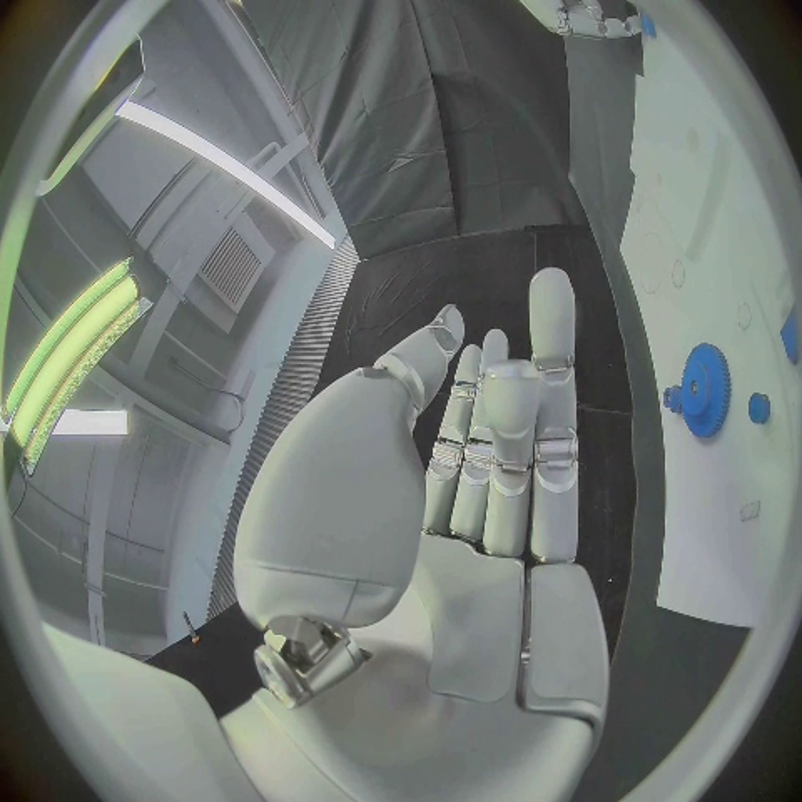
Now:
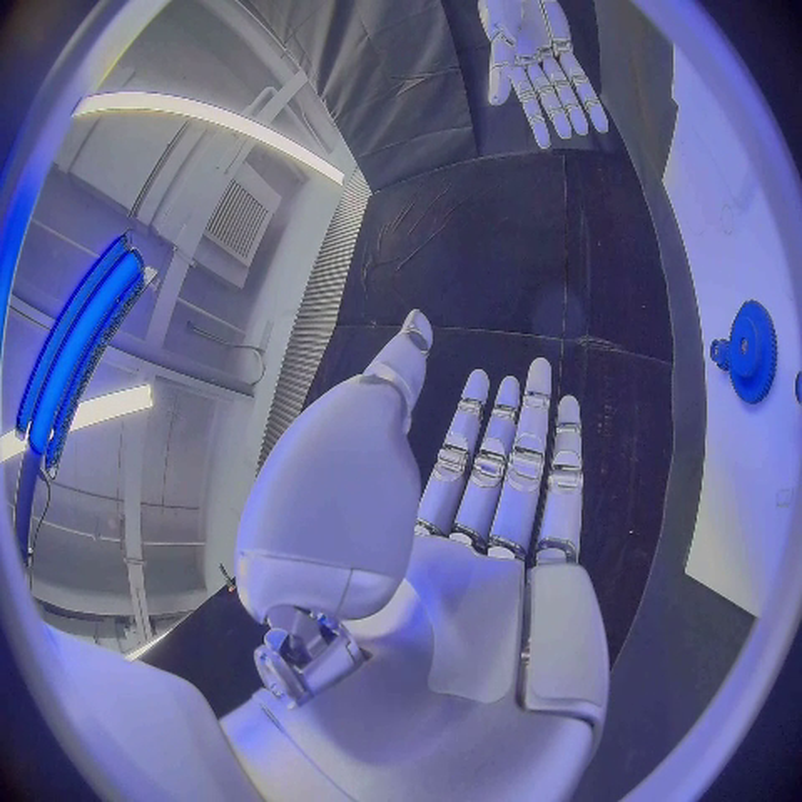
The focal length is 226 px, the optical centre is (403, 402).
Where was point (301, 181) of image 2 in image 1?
[295, 239]
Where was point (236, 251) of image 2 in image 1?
[226, 296]
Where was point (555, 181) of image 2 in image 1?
[527, 255]
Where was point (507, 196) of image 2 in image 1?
[483, 270]
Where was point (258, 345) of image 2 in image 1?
[238, 392]
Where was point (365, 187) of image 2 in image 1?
[353, 254]
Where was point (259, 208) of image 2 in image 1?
[253, 258]
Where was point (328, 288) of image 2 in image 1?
[312, 346]
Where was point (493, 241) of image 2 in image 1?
[470, 312]
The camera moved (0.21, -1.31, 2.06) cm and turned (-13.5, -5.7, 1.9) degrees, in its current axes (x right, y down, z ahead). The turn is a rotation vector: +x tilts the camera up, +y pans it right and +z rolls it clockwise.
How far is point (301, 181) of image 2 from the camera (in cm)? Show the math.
Match in image 1: (295, 239)
Lens distortion: too large to triangulate
Estimated depth ≈ 163.7 cm
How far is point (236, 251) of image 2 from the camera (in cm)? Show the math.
Match in image 1: (226, 296)
Lens distortion: too large to triangulate
Estimated depth ≈ 126.5 cm
